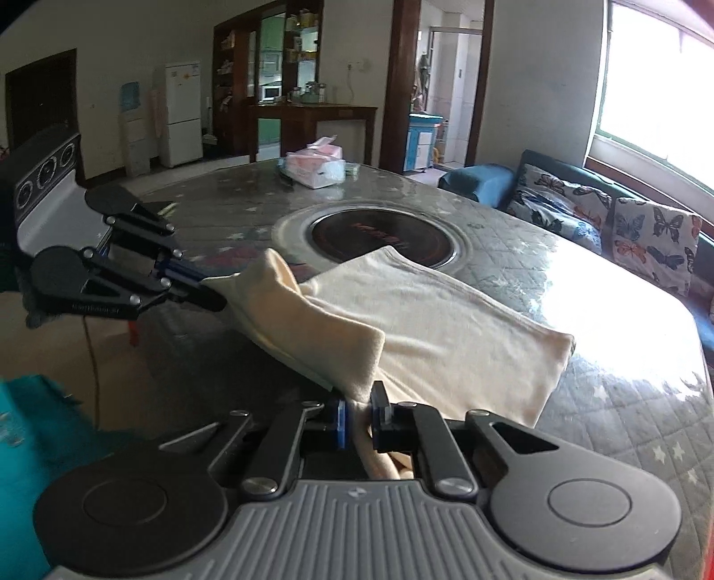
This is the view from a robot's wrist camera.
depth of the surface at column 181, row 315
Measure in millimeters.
329 millimeters.

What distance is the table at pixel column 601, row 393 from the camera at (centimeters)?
27 centimeters, roughly.

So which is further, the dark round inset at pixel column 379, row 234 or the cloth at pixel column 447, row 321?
The farther one is the dark round inset.

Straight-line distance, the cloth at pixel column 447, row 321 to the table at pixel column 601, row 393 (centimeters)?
Approximately 19 centimeters.

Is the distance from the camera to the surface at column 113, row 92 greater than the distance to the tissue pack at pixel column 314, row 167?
Yes.

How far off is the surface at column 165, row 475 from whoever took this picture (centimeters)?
It's about 5 centimeters away.

